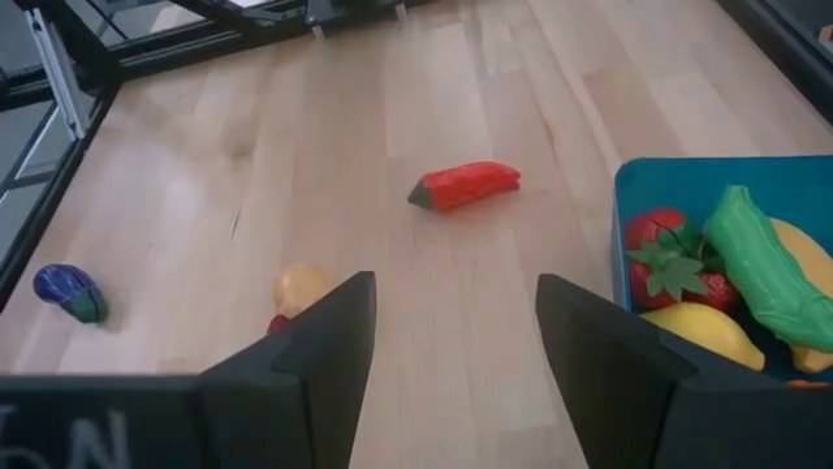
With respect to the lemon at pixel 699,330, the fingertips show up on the left side of the frame.
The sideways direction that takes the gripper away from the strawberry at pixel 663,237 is left.
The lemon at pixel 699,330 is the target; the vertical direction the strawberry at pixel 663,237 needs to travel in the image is down.
